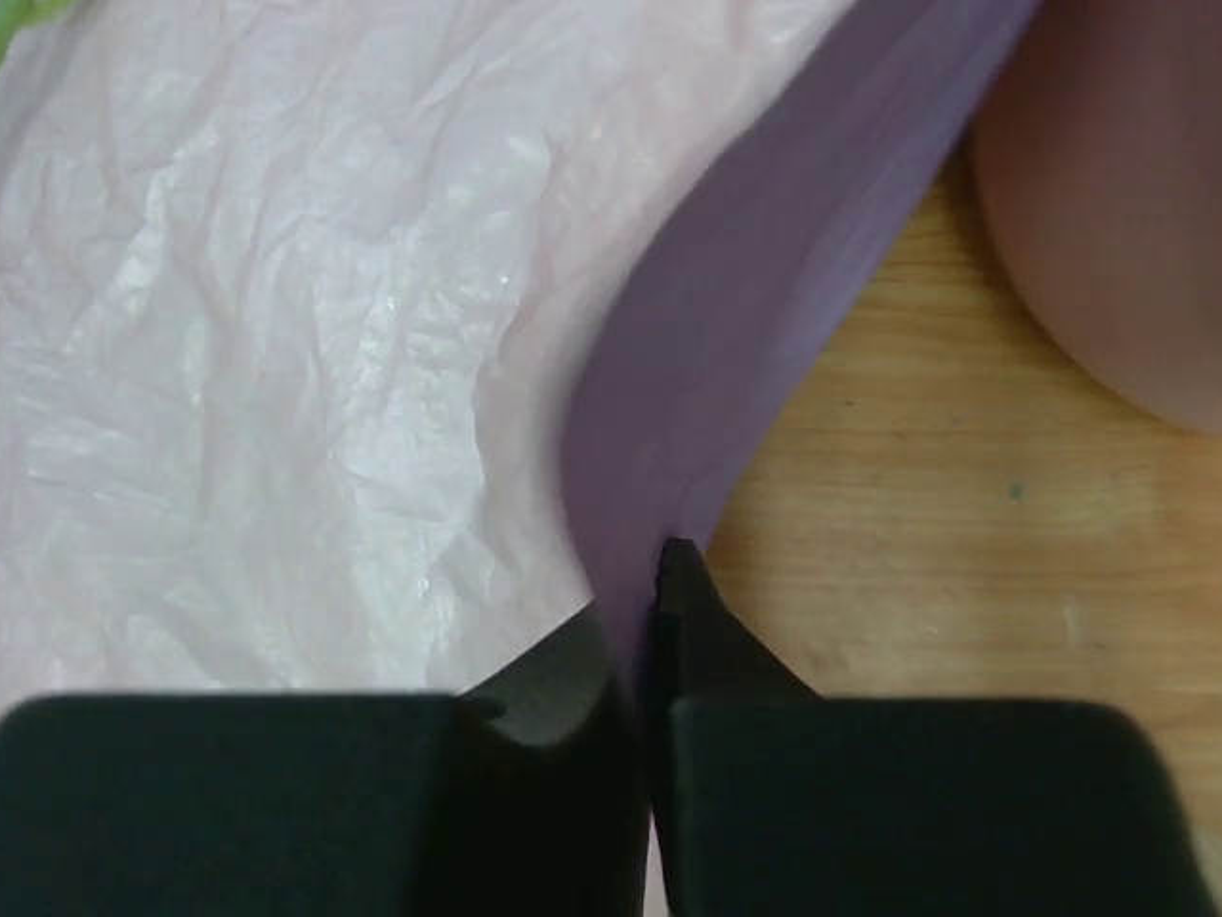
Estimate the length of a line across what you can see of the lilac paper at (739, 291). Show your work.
True span ≈ 4.1 cm
Endpoints: (653, 240), (824, 341)
Span in the image = √((824 - 653)² + (341 - 240)²) = 199 px
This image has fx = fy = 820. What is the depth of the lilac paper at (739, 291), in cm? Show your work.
Distance from the camera = focal length × true span / span in the image = 820 × 4.1 / 199 = 16.9 cm
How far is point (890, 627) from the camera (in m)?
0.169
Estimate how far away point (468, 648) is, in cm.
17.1
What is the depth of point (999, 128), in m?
0.145
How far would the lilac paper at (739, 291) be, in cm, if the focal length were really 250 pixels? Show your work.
Distance from the camera = focal length × true span / span in the image = 250 × 4.1 / 199 = 5.2 cm
